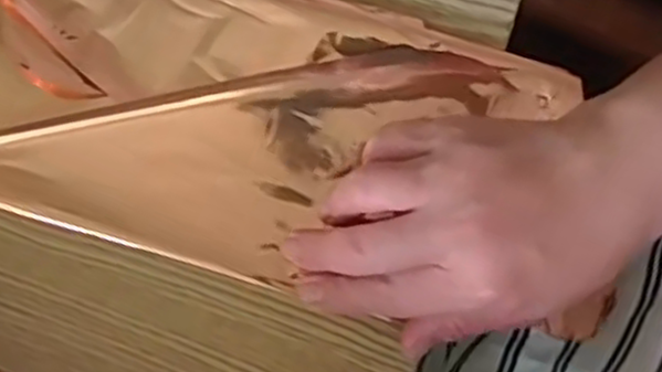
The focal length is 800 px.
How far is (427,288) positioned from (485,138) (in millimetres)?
62

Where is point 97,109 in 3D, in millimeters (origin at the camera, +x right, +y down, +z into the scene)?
(-107, -35, 357)

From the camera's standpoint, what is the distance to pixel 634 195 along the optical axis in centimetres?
30.8

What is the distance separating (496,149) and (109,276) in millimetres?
173

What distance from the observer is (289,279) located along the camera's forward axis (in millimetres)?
352

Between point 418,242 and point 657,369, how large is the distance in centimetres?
10.5

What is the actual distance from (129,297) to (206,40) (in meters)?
0.122

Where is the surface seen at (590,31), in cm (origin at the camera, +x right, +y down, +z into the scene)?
(23.9, -14.6, 76.0)

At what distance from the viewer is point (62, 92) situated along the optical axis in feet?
1.172

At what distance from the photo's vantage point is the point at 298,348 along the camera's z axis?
35.1 centimetres

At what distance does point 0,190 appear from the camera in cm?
35.1

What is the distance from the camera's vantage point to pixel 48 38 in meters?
0.360

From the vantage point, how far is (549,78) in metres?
0.376

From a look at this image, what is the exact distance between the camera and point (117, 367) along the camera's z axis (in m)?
0.345

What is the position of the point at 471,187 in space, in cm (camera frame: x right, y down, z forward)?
(5.1, 0.0, 30.7)

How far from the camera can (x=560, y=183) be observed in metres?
0.307
